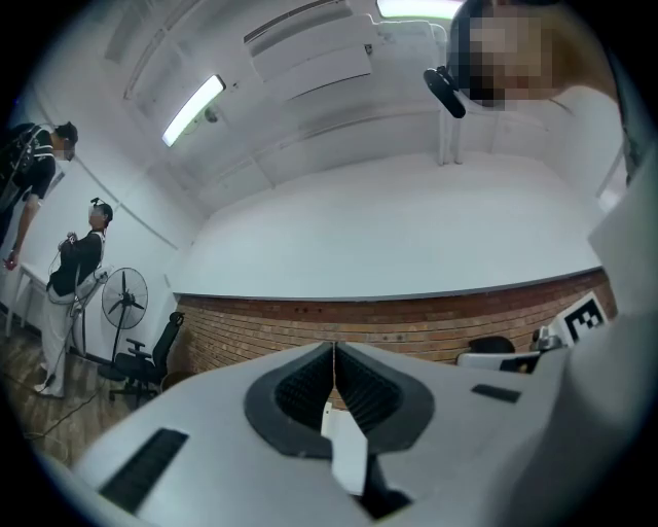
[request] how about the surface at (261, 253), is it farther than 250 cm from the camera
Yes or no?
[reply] no
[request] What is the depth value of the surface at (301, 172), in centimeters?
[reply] 190.8 cm.
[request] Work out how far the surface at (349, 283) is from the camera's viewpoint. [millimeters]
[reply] Looks like 955 mm.
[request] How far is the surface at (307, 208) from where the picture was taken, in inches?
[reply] Around 59.5 in.
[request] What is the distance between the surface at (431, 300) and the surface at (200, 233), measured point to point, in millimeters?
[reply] Roughly 3473 mm in a straight line.
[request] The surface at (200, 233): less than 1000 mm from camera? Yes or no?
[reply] no
